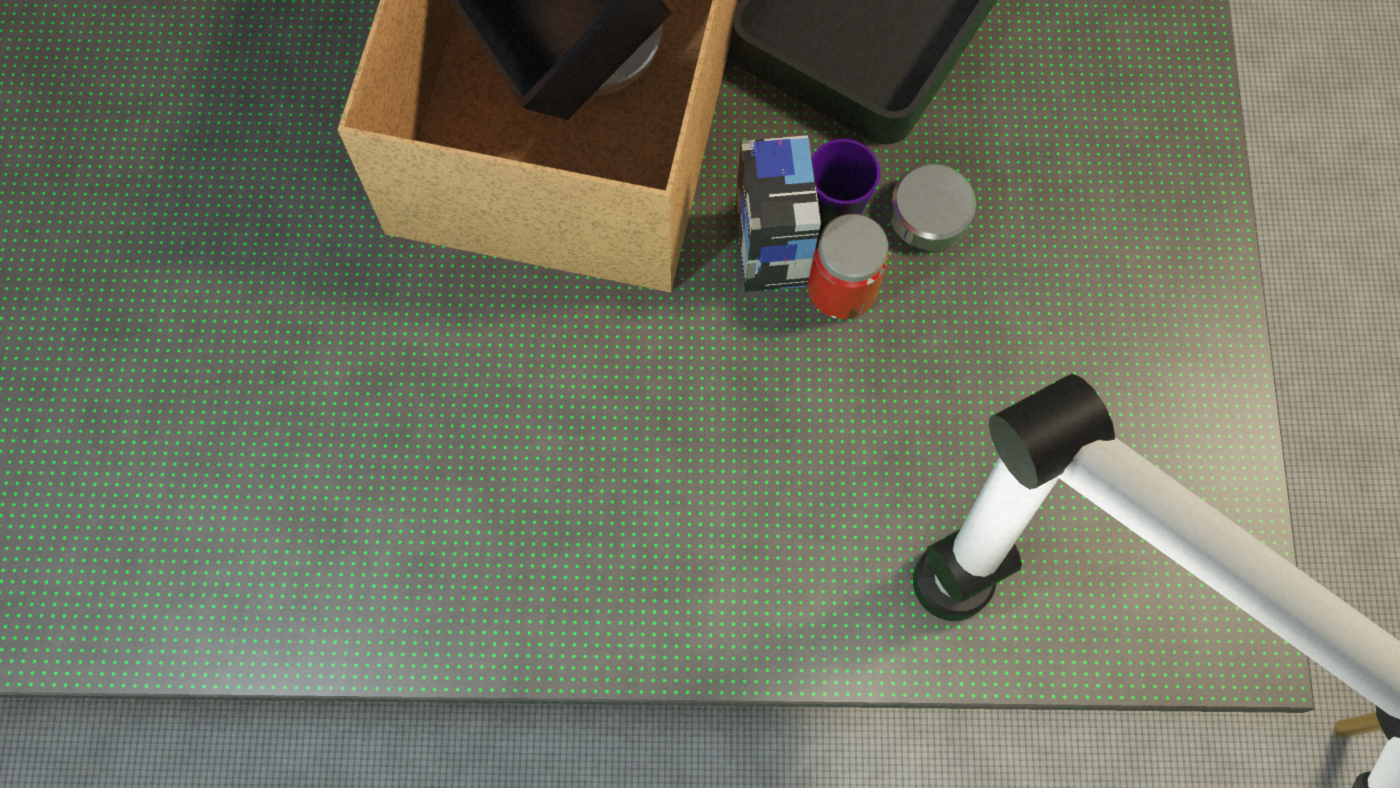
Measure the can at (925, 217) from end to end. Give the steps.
Physical span ≈ 9.0 cm
Endpoints: (912, 245), (950, 168)
Apparent span = √((950 - 912)² + (245 - 168)²) = 86 px
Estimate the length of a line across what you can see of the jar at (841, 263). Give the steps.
Physical span ≈ 6.7 cm
Endpoints: (814, 255), (881, 277)
Apparent span = √((881 - 814)² + (277 - 255)²) = 71 px
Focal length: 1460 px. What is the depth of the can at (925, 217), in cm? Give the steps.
Depth = focal length · physical span / apparent span = 1460 · 9.0 / 86 = 152.8 cm
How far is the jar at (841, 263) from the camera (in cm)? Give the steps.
Depth = focal length · physical span / apparent span = 1460 · 6.7 / 71 = 137.8 cm
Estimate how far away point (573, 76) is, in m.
1.41
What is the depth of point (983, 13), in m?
1.55
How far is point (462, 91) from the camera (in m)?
1.55
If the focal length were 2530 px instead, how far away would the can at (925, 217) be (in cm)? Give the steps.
Depth = focal length · physical span / apparent span = 2530 · 9.0 / 86 = 264.8 cm
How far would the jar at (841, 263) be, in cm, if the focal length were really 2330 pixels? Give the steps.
Depth = focal length · physical span / apparent span = 2330 · 6.7 / 71 = 219.9 cm
